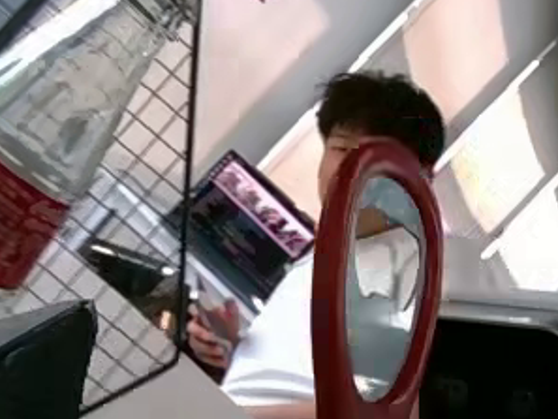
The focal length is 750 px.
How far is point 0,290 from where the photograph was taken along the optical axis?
0.710 feet

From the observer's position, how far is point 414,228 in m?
0.14

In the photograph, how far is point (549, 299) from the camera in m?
0.18

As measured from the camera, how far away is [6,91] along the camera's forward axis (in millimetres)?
209

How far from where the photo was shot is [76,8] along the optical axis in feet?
0.72

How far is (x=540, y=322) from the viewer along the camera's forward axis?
172 millimetres

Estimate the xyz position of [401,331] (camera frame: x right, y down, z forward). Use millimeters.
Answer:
(21, 20, 123)

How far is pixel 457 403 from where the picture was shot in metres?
0.18

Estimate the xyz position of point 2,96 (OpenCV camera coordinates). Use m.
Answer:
(-0.075, -0.031, 0.208)

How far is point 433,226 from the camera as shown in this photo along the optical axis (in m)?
0.13

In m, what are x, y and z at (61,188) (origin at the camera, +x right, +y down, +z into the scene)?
(-0.063, -0.006, 0.218)

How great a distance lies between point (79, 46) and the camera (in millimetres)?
217
